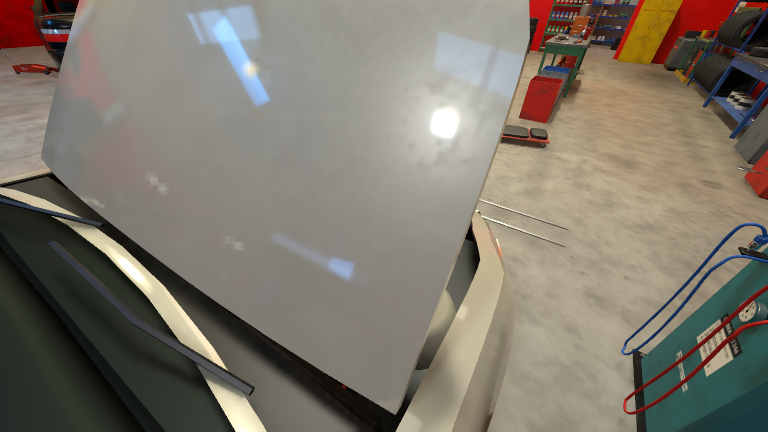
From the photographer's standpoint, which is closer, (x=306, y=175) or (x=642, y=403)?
(x=306, y=175)

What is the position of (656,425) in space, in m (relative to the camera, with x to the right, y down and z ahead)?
(1.109, 0.852, 1.190)

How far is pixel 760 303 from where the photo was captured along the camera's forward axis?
36.74 inches

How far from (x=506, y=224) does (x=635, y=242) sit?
968 mm

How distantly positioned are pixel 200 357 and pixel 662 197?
379.8 cm

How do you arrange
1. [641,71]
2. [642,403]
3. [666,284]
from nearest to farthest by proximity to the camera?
[642,403] < [666,284] < [641,71]

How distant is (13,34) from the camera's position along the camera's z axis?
7838mm

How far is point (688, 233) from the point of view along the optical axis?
2.373m

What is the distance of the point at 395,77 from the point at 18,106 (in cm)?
671.2

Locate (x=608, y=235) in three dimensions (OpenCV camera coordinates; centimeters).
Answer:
(178.1, 15.5, 232.0)

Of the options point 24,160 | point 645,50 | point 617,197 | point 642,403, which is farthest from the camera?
point 645,50

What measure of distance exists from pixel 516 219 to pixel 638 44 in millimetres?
10650

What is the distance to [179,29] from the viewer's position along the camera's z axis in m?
0.646

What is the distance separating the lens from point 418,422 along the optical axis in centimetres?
47.7

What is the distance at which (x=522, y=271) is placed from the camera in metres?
1.983

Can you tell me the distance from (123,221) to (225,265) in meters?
0.367

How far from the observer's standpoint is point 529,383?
1405mm

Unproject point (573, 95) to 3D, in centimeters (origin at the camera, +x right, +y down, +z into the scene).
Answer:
(373.8, -237.7, 576.8)

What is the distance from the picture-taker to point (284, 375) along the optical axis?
1.673ft

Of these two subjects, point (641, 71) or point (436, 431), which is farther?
point (641, 71)

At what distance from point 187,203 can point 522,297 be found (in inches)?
71.89

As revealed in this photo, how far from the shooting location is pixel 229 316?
0.587m

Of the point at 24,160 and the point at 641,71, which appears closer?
the point at 24,160
